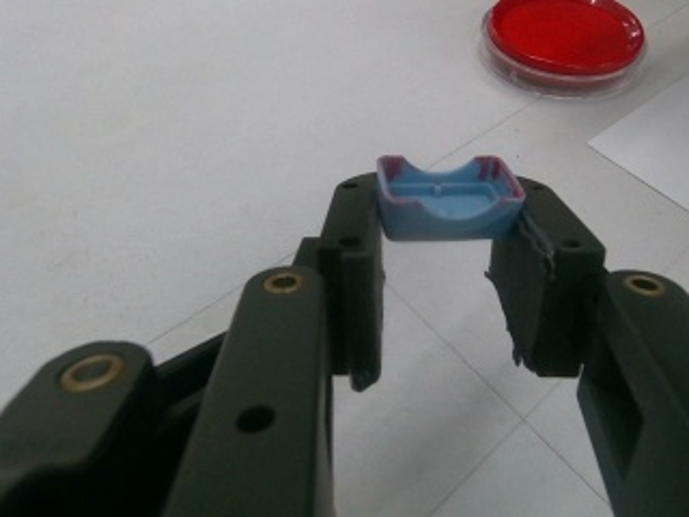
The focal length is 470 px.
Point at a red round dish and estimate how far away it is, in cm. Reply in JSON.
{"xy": [563, 37], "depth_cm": 22.8}
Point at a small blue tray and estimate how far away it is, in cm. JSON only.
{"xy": [459, 205], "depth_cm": 7.8}
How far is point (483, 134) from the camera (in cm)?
20.4
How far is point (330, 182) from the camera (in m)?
0.19
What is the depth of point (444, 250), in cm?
16.8
